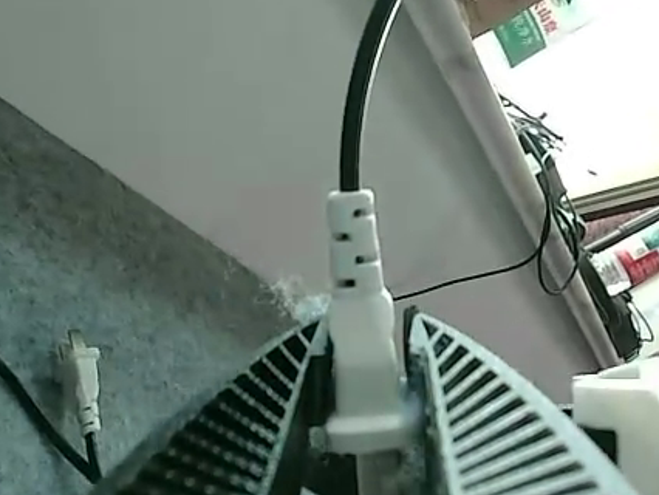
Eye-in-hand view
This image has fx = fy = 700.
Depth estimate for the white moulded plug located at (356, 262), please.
Somewhere near 126mm.
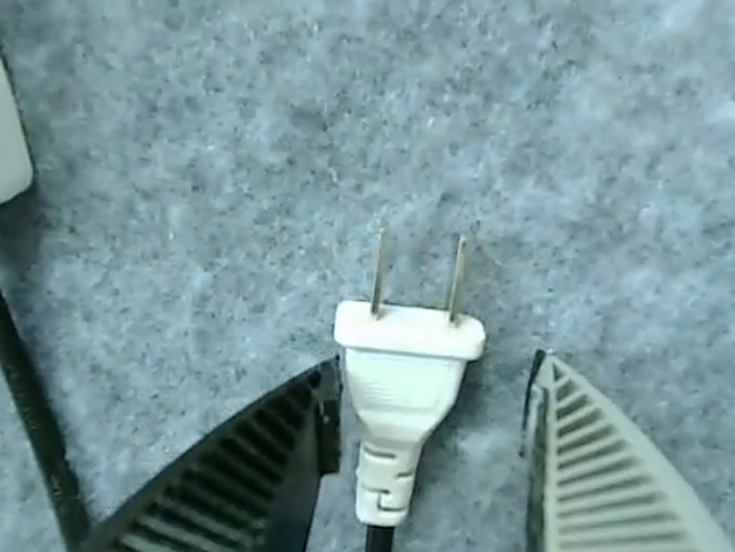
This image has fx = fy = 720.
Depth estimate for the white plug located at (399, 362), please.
Somewhere near 115mm.
